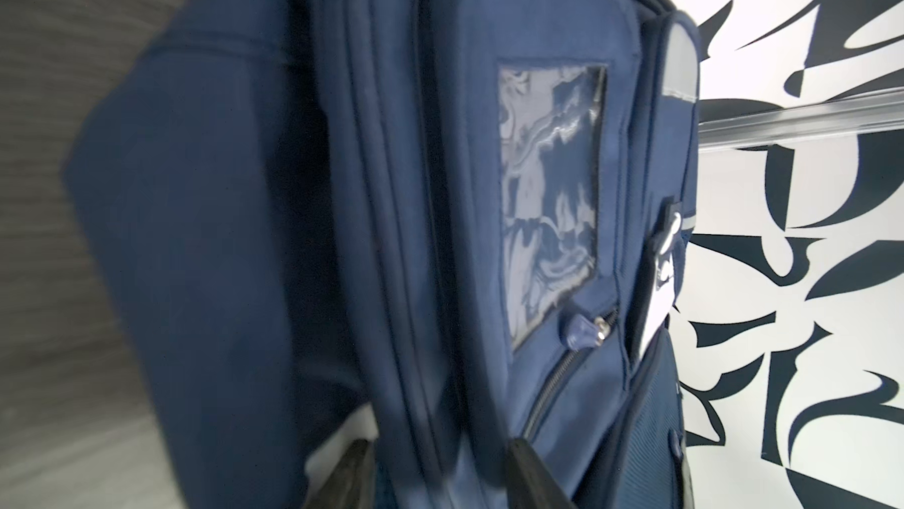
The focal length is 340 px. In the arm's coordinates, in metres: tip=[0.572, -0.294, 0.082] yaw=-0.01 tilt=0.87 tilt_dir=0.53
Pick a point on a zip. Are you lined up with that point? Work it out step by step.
Zip: pixel (572, 358)
Where the gripper would land if lowered straight down: (431, 462)
Gap right in the image ~ 0.075 m
Gap up in the image ~ 0.014 m
Image right, in the arm's axes = (cos(yaw), sin(yaw)) = (cos(-0.01), sin(-0.01)) = (1.000, -0.010)
Image up, in the arm's axes = (-sin(yaw), cos(yaw)) = (0.010, 1.000)
Move = gap right * image right + gap up * image up = 0.075 * (1.000, -0.010) + 0.014 * (0.010, 1.000) = (0.075, 0.013) m
Goal = tip + move = (0.572, -0.294) + (0.075, 0.013) = (0.647, -0.281) m
Length of the move = sqrt(0.075**2 + 0.013**2) = 0.076 m
Lined up (within 0.02 m)? 0.076 >= 0.02, so no
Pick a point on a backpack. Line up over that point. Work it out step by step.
Backpack: pixel (380, 181)
Where the gripper would land if lowered straight down: (431, 462)
Gap right in the image ~ -0.022 m
Gap up in the image ~ 0.071 m
Image right, in the arm's axes = (cos(yaw), sin(yaw)) = (cos(-0.01), sin(-0.01)) = (1.000, -0.010)
Image up, in the arm's axes = (-sin(yaw), cos(yaw)) = (0.010, 1.000)
Move = gap right * image right + gap up * image up = -0.022 * (1.000, -0.010) + 0.071 * (0.010, 1.000) = (-0.021, 0.071) m
Goal = tip + move = (0.572, -0.294) + (-0.021, 0.071) = (0.551, -0.223) m
Length of the move = sqrt((-0.021)**2 + 0.071**2) = 0.074 m
Lined up already (within 0.02 m)? 0.074 >= 0.02, so no
